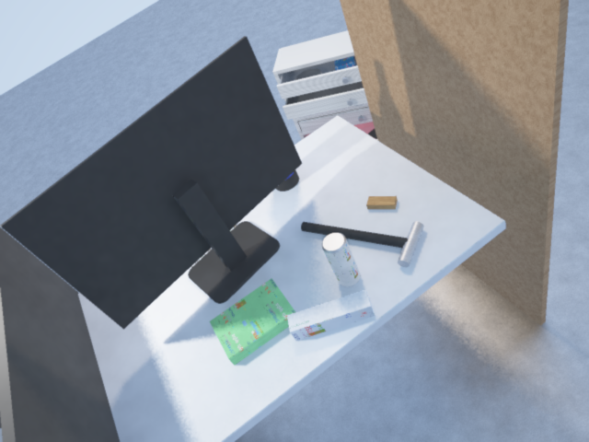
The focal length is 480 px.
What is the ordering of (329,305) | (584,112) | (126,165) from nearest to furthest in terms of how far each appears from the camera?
(126,165) → (329,305) → (584,112)

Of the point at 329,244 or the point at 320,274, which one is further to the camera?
the point at 320,274

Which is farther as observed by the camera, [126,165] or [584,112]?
[584,112]

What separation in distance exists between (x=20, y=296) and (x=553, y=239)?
1.61 meters

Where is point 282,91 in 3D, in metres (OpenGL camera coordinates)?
(-0.054, 0.566, -2.084)

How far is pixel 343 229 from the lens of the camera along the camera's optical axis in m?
1.14

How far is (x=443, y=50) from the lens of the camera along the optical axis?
41.77 inches

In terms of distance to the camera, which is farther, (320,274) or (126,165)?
(320,274)

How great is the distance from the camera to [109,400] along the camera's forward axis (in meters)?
1.08

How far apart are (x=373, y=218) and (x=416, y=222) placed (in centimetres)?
12.1

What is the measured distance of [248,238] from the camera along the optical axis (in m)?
1.26

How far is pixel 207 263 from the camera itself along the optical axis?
4.085 feet

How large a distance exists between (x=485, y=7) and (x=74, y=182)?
0.83m

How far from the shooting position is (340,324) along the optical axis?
99.6 centimetres

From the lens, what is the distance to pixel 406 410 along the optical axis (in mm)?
1438

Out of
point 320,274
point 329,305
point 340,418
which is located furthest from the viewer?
point 340,418

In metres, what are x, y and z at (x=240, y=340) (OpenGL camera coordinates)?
(-0.116, -0.257, -1.029)

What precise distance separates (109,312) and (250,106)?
0.55m

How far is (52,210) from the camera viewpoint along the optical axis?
34.41 inches

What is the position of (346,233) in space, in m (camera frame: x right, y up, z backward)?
(0.124, -0.030, -1.135)

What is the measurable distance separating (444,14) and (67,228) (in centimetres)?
86.8

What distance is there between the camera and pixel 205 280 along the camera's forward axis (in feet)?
3.96

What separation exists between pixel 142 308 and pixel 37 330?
0.21m
